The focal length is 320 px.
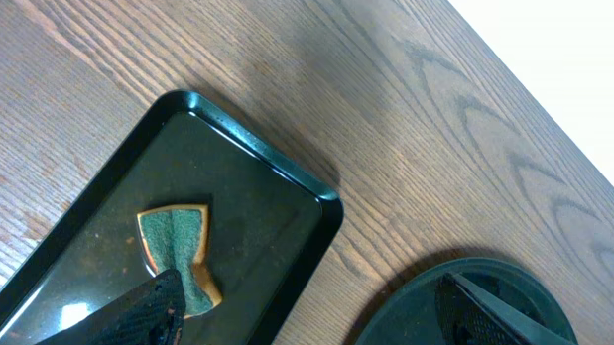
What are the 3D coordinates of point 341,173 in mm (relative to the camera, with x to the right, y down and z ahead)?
(37, 2, 344)

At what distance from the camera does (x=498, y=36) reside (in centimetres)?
40.1

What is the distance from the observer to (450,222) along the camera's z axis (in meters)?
0.384

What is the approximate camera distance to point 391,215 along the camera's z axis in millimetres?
359

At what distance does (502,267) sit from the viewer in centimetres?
38.0

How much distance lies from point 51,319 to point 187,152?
0.551ft

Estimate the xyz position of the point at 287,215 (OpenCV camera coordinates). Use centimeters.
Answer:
(-2.0, 4.3, 31.8)

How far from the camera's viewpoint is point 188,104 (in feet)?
0.934

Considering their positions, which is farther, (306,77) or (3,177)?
(306,77)

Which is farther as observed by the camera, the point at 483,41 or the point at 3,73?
the point at 483,41

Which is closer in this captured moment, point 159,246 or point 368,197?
point 159,246

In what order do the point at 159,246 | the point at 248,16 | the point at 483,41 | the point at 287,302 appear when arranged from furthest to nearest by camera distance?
the point at 483,41 → the point at 248,16 → the point at 287,302 → the point at 159,246

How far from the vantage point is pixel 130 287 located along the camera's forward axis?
0.271 meters

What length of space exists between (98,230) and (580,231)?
0.600 metres

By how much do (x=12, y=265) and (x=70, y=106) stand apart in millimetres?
132

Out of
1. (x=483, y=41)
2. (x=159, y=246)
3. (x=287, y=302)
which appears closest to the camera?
(x=159, y=246)

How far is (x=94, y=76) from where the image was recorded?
0.279 m

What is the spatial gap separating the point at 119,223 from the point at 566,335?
535mm

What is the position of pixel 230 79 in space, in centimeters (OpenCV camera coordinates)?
(-7.5, -9.1, 31.6)

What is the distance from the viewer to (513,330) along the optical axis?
63mm

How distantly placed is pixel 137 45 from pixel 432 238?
1.203ft

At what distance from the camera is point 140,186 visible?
0.279 m

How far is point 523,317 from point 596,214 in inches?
22.01
